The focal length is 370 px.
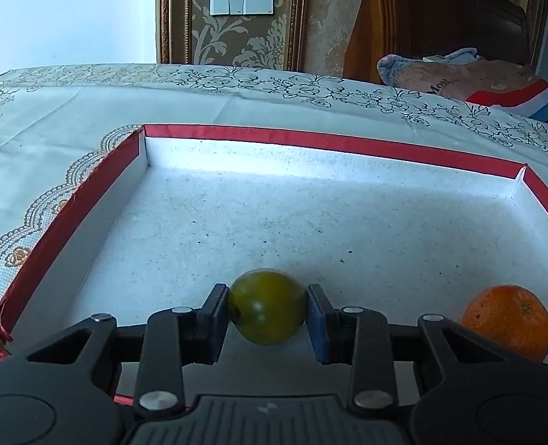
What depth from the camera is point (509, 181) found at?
0.264 metres

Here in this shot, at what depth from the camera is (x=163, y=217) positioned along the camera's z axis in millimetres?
223

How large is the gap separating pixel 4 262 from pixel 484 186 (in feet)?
1.158

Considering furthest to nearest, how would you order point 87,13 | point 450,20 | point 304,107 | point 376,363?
point 450,20 > point 87,13 > point 304,107 > point 376,363

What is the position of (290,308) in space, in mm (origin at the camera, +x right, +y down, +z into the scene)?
(6, 33, 140)

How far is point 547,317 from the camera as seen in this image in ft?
0.396

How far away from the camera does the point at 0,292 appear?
0.160m

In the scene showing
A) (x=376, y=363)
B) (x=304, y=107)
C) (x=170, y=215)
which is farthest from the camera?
(x=304, y=107)

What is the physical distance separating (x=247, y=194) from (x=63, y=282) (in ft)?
0.437

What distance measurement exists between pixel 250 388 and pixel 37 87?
1.653 feet

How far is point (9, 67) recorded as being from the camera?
1.954ft

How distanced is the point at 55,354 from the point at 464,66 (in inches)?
54.94

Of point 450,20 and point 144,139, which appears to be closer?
point 144,139

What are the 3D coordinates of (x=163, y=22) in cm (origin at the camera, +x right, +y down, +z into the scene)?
(-24.0, -43.3, 68.5)

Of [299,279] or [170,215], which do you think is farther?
[170,215]

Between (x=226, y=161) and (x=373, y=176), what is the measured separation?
0.360 feet

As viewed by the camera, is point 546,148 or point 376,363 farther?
point 546,148

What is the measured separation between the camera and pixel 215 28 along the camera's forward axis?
77.6 centimetres

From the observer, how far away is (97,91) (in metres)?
0.410

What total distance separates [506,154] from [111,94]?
0.481 m

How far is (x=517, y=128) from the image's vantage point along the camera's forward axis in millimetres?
453

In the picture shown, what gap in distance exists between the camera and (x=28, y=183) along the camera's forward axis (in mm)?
244

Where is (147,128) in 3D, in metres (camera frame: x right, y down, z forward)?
(-0.091, -0.067, 0.248)
